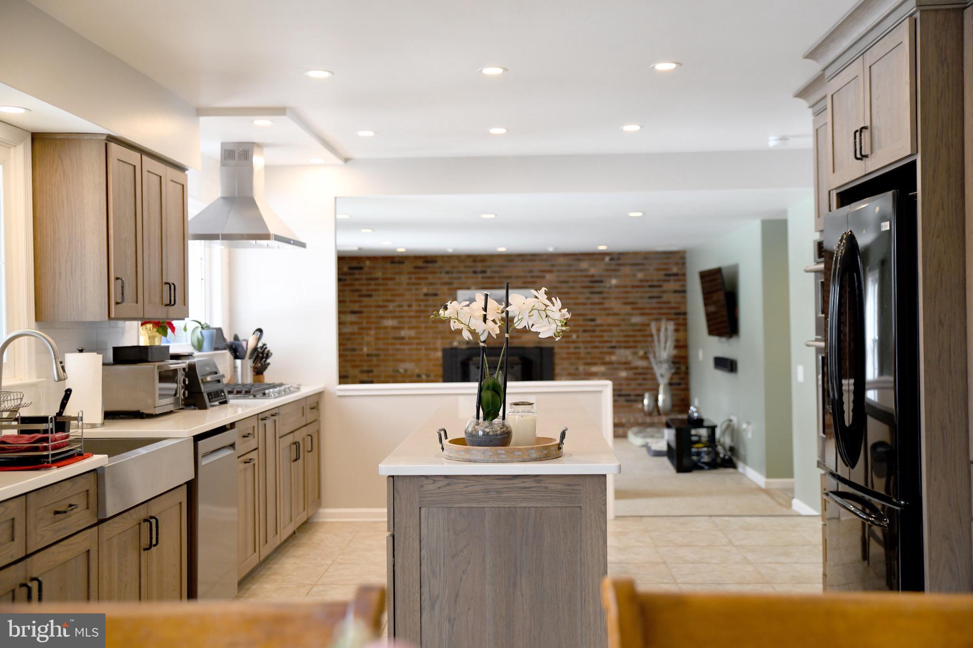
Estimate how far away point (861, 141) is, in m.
4.085
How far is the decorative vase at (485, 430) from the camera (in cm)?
355.0
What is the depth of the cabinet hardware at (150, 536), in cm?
413.2
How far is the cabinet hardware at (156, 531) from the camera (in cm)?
419.8
